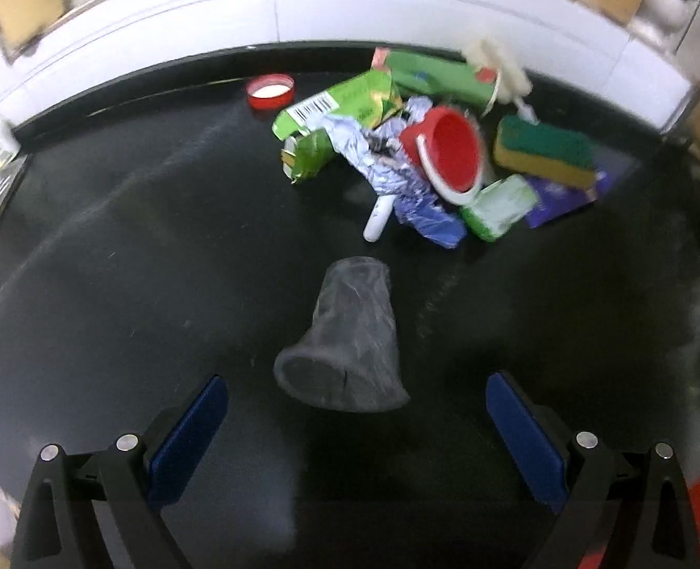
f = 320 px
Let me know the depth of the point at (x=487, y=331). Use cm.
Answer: 19.8 centimetres
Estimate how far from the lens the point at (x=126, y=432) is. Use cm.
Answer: 16.0 centimetres
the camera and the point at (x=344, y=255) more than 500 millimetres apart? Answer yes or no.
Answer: No
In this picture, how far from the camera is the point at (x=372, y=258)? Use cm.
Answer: 21.7 centimetres
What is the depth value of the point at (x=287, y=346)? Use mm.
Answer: 191 millimetres
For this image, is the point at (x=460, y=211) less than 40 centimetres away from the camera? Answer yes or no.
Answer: Yes
